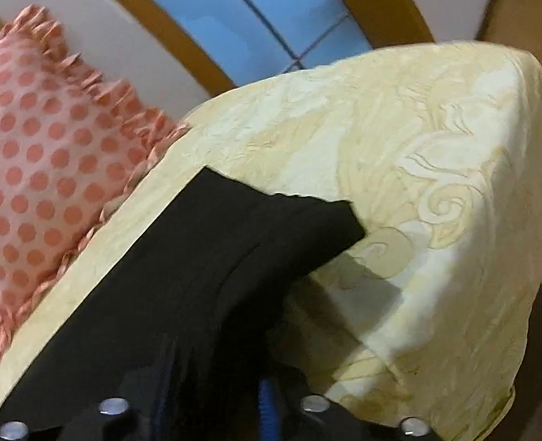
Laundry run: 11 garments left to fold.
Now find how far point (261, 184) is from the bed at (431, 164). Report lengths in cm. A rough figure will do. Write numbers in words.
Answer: Eleven centimetres.
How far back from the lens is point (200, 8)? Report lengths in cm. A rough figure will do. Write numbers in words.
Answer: Ninety-five centimetres.
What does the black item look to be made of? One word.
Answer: Fabric
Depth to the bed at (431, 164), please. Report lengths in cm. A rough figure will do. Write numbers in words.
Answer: Thirteen centimetres.
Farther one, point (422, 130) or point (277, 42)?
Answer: Point (277, 42).
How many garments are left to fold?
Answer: There are 11 garments left to fold.
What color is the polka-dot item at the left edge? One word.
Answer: Pink
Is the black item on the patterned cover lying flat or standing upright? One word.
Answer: Flat
